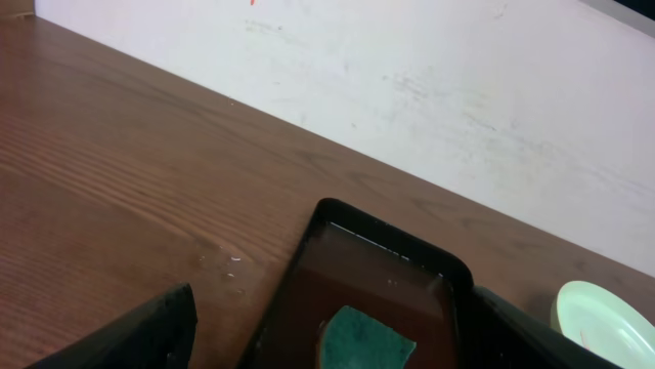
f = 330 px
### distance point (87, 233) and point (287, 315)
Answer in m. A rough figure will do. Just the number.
0.18

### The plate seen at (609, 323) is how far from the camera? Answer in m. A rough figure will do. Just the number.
0.40

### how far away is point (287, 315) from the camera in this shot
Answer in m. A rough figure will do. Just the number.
0.27

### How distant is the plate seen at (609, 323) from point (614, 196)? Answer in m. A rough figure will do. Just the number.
0.31

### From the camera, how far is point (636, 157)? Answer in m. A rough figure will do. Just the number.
0.57

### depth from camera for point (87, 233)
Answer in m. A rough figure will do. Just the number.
0.27

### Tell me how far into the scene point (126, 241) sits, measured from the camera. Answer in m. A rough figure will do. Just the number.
0.28

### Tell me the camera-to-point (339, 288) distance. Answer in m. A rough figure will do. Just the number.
0.32

